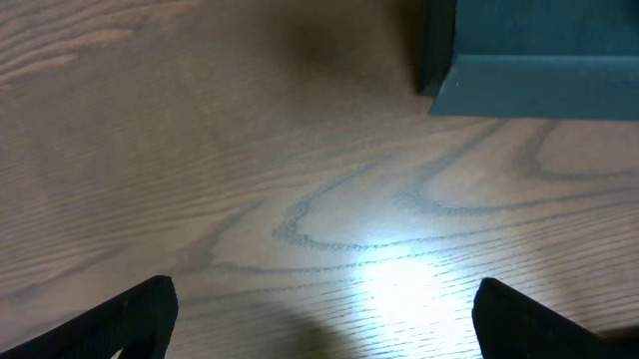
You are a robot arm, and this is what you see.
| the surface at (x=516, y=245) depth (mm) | 271 |
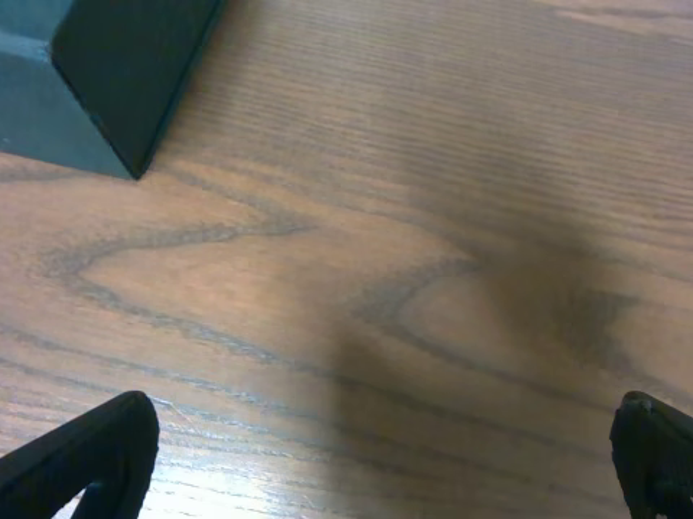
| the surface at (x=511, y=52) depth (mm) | 268 |
